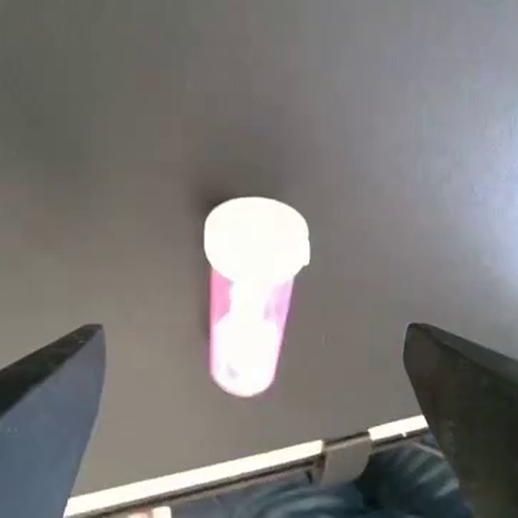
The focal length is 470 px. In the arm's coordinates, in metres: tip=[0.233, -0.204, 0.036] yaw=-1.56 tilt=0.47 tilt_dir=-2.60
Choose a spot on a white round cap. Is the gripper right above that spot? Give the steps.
White round cap: pixel (258, 249)
Going straight down, the gripper lands at: (228, 285)
Offset right in the image ~ 0.010 m
Offset up in the image ~ 0.007 m
Image right, in the arm's axes = (cos(yaw), sin(yaw)) = (cos(-1.56), sin(-1.56)) = (0.011, -1.000)
Image up, in the arm's axes = (-sin(yaw), cos(yaw)) = (1.000, 0.011)
Move = offset right * image right + offset up * image up = 0.010 * (0.011, -1.000) + 0.007 * (1.000, 0.011) = (0.007, -0.010) m
Goal = tip + move = (0.233, -0.204) + (0.007, -0.010) = (0.240, -0.214) m
Length of the move = sqrt(0.007**2 + (-0.010)**2) = 0.012 m
Lined up (within 0.02 m)? 0.012 < 0.02, so yes
